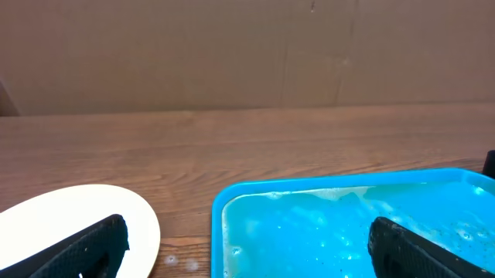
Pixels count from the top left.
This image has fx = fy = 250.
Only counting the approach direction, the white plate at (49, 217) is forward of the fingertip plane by 15.1cm.
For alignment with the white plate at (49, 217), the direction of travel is left.
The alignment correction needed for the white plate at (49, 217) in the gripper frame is 23.4cm left and 13.9cm down.
